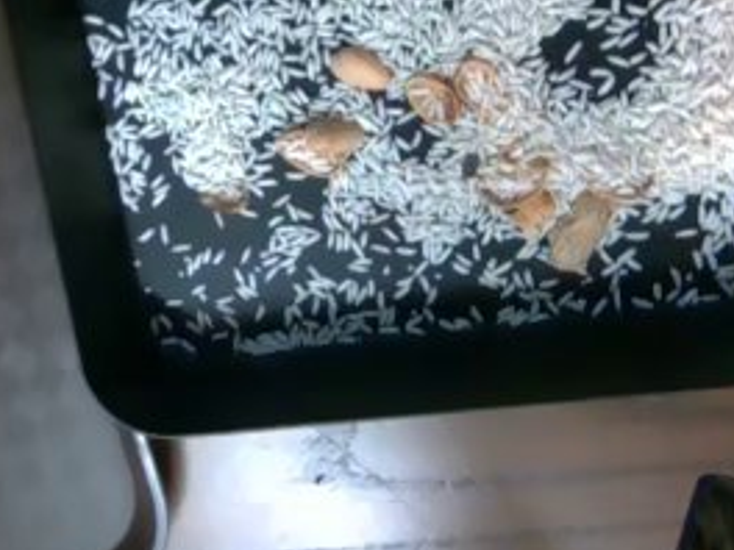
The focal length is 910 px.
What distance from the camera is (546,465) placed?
31.9cm

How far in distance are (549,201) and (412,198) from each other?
4.1 centimetres

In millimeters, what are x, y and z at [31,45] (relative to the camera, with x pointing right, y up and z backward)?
(-104, 72, -266)

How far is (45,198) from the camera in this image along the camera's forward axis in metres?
0.273

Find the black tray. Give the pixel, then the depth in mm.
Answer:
(510, 384), 285 mm

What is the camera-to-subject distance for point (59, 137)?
276 millimetres

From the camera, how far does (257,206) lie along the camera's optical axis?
291mm

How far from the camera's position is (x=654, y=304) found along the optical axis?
11.81 inches

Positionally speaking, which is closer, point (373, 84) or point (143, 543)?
point (373, 84)

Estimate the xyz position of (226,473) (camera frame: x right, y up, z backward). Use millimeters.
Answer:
(-51, -71, -322)

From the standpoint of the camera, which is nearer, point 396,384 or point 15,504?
point 396,384

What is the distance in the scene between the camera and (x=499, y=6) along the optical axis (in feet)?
0.893

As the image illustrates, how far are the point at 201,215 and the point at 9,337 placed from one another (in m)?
0.085

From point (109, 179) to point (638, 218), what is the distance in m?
0.167

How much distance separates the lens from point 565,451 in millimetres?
317

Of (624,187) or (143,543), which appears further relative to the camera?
(143,543)

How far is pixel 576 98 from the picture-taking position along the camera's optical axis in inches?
11.02

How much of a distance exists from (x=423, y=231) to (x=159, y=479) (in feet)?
0.419
